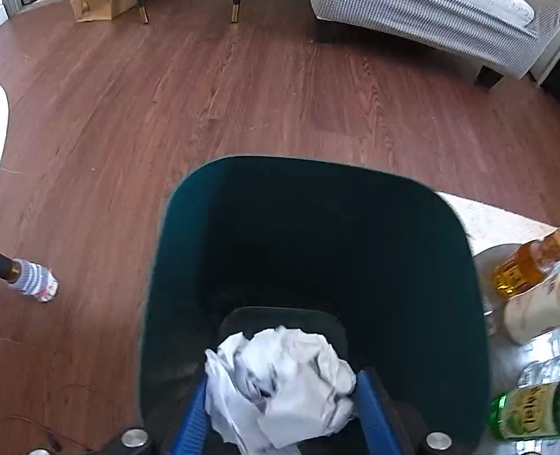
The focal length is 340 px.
Question: Please tell me the depth of the point at (x=49, y=301) as seen from the camera. No need to be exact. Tell me briefly.
Answer: I'd say 0.44 meters.

Question: Not the pixel distance, the real one: how far is the point at (x=368, y=342) from the dark green plastic bin seen at (x=315, y=230)? No need to be exact. Tell me briefly.
Answer: approx 0.17 meters

Question: Need depth of the point at (x=11, y=318) from the camera. No need to be exact. Tell me briefly.
Answer: It's 0.42 meters away.

Question: Between the crumpled white paper ball seen at (x=282, y=391) and the dark green plastic bin seen at (x=315, y=230), what's closest to the camera? Tell me briefly.
Answer: The crumpled white paper ball is closest.

Question: What distance separates the point at (x=322, y=312) from the camera? No need to be exact. Tell me briefly.
Answer: Roughly 0.47 meters from the viewpoint.

